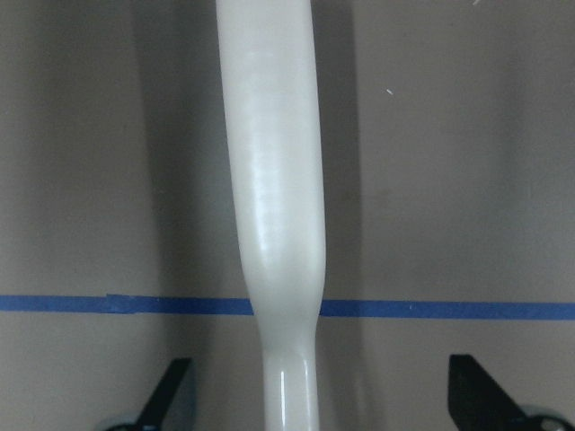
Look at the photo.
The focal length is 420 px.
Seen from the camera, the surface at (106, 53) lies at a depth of 8.7in.
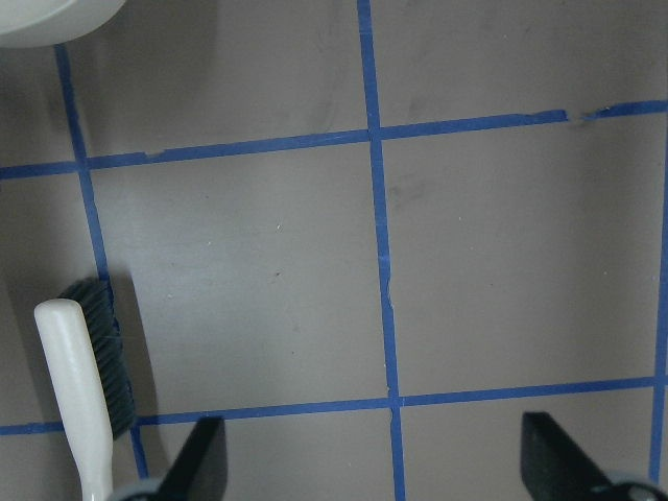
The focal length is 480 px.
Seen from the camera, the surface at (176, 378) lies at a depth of 17.5in.
